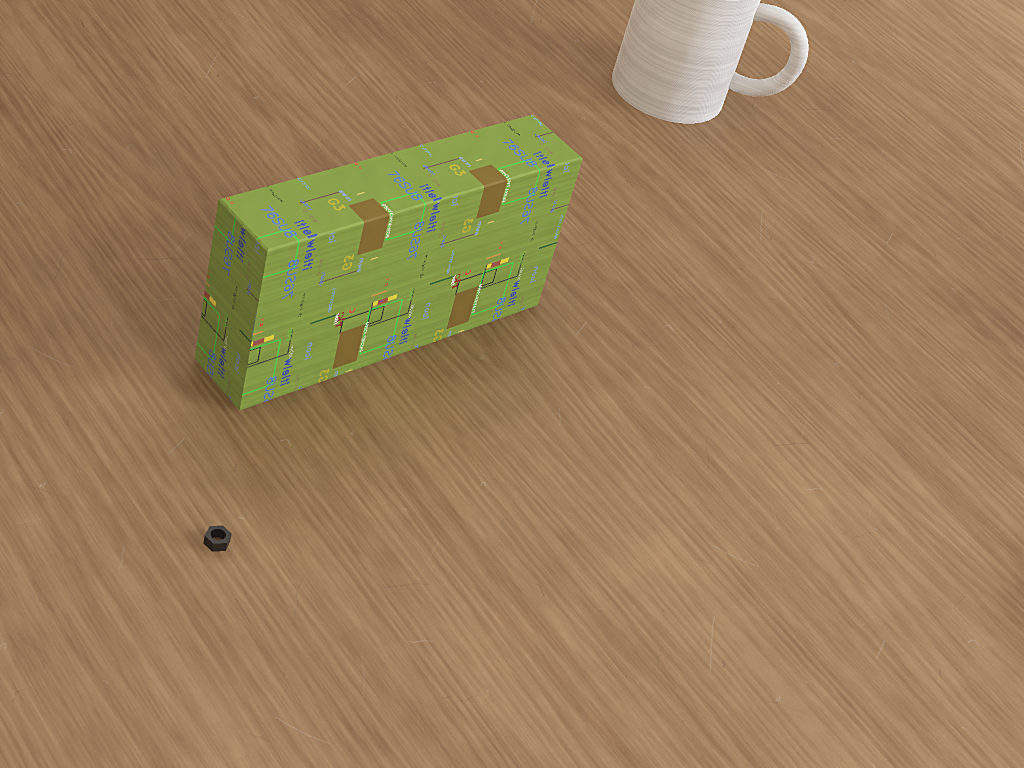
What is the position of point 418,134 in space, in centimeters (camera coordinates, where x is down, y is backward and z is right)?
(-13.6, -99.1, -5.1)

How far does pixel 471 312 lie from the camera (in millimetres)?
868

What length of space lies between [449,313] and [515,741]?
233 mm

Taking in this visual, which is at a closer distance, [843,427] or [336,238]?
[336,238]

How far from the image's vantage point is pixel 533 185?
0.83 metres

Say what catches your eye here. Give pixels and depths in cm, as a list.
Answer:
- nut (219, 534): 74.2 cm
- mug (697, 56): 103.0 cm

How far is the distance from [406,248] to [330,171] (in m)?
0.05

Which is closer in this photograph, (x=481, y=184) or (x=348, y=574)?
(x=348, y=574)

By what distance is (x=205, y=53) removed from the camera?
1.00 m

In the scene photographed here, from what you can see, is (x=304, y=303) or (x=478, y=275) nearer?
(x=304, y=303)

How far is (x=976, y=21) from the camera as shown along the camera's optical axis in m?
1.24

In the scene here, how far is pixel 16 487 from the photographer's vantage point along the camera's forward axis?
739 mm

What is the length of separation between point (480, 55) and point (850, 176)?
22.7 cm

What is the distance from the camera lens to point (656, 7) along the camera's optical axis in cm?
102.3

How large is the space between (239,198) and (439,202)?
89 millimetres

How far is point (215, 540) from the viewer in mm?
735

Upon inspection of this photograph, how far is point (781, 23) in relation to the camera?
1.03 m

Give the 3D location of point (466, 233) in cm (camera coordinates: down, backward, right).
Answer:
(-6.8, -82.3, -2.1)
